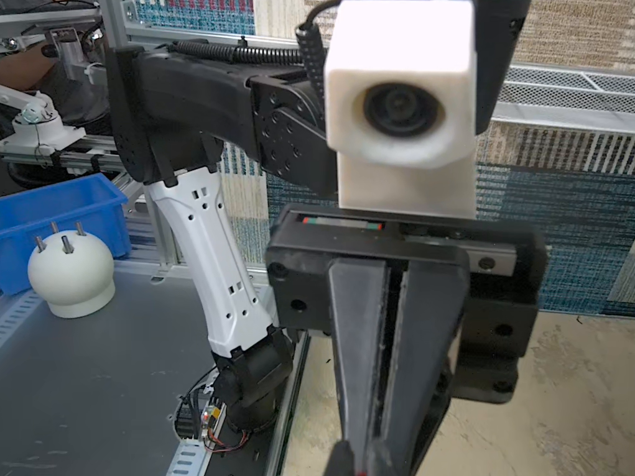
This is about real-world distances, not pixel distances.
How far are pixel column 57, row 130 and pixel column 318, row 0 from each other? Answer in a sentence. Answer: My estimate is 0.959 meters.
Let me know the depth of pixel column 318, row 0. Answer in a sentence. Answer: I'd say 0.600 meters.
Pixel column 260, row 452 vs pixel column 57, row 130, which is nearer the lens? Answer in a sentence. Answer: The closer one is pixel column 260, row 452.
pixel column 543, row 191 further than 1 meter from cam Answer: no
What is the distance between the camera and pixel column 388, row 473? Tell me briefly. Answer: Somewhere near 0.081 meters.
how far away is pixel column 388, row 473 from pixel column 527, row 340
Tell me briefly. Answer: Straight line: 0.101 meters.
